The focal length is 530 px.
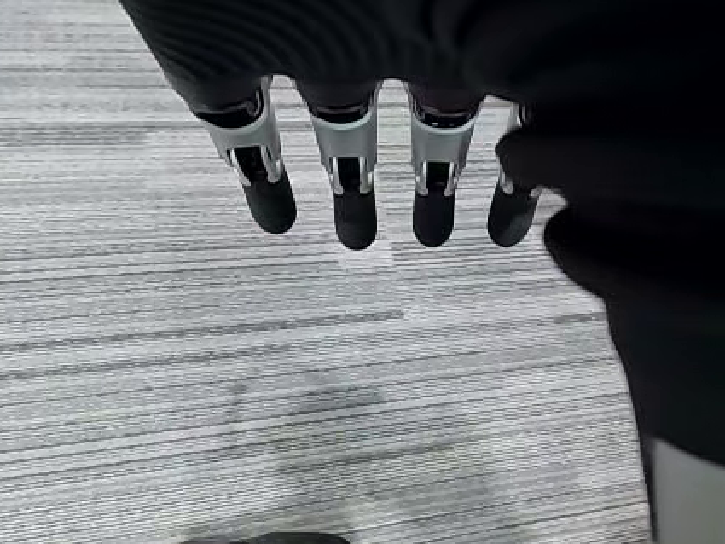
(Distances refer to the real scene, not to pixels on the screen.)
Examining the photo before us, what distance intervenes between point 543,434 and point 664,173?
60.8cm

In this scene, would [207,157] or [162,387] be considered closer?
[162,387]

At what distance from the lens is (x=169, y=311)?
600mm

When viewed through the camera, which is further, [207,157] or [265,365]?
[207,157]

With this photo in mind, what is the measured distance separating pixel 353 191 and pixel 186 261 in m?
0.487

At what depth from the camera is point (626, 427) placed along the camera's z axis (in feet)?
2.023

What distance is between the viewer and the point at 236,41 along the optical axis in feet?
0.293

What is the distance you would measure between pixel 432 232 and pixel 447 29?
0.458 ft

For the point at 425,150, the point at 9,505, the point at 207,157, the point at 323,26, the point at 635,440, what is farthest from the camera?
the point at 207,157

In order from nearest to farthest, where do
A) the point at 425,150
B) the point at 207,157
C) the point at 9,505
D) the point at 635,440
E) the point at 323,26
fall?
1. the point at 323,26
2. the point at 425,150
3. the point at 9,505
4. the point at 635,440
5. the point at 207,157

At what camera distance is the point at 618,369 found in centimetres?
65.1

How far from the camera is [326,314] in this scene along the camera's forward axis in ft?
2.049

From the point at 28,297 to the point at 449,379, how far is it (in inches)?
18.38

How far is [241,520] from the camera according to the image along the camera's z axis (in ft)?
1.688

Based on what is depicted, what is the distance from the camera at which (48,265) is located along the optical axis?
1.983ft

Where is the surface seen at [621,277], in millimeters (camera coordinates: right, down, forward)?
(30, 1, 62)

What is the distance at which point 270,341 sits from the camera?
1.969ft

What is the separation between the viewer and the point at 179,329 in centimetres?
59.2

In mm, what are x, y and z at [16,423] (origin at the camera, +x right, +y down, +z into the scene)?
(-342, 152, 529)

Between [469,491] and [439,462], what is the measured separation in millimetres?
46

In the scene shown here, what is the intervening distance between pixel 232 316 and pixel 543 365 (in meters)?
0.375

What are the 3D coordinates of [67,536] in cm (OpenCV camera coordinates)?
(-28.1, 25.2, 49.0)

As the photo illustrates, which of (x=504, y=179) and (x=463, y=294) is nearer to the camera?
(x=504, y=179)
